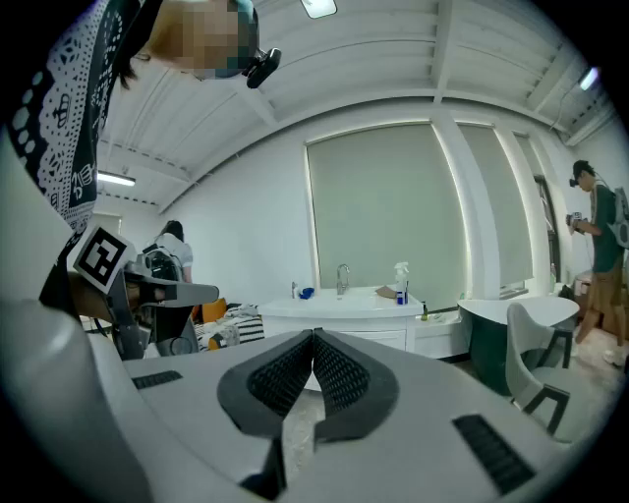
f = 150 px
distance from camera to point 325,238?

around 1.51 metres

distance from camera to point 371,138?

around 1.35 metres

distance from camera to point 286,269?

around 1.45 metres

distance from camera to point 409,315?

around 0.67 metres

distance from camera to point 388,334?

around 0.71 metres

